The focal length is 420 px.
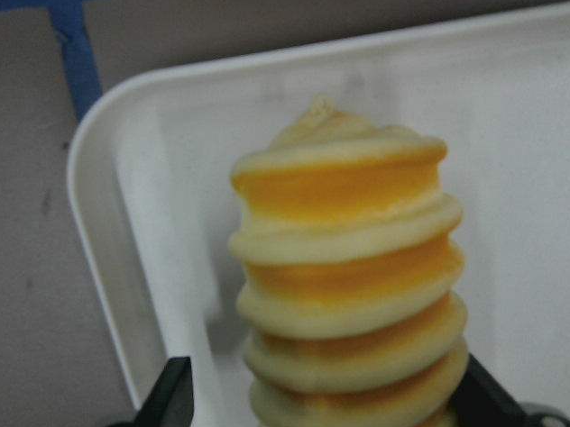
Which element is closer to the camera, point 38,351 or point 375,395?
point 375,395

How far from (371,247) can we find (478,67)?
0.229ft

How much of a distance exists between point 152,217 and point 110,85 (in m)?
0.043

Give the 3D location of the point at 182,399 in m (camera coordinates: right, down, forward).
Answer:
(-0.033, 0.059, 0.134)

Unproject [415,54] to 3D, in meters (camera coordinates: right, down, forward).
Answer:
(0.038, -0.046, 0.121)

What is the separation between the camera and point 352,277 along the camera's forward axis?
3.70 inches

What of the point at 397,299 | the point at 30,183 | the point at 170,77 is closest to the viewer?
the point at 397,299

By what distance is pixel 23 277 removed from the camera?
0.491ft

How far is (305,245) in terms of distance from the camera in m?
0.093

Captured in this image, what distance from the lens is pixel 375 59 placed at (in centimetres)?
12.1

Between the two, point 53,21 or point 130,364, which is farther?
point 130,364

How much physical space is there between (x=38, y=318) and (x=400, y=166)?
0.462 feet

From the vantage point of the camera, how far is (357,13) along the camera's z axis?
12.1 centimetres

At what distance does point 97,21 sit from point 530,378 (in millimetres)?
193

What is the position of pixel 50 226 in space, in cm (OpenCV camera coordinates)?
(-8.1, 0.4, 14.4)

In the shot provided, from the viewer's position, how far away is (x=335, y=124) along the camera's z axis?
0.113 meters

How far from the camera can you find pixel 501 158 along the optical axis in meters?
0.130

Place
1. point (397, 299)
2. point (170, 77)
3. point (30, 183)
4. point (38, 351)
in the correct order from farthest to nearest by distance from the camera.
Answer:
1. point (38, 351)
2. point (30, 183)
3. point (170, 77)
4. point (397, 299)

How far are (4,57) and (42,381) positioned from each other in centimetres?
12.0

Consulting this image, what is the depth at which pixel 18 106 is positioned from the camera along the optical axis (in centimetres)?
13.1

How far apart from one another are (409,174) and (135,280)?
0.099m

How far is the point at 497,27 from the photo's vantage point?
115 millimetres

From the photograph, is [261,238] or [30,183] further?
[30,183]
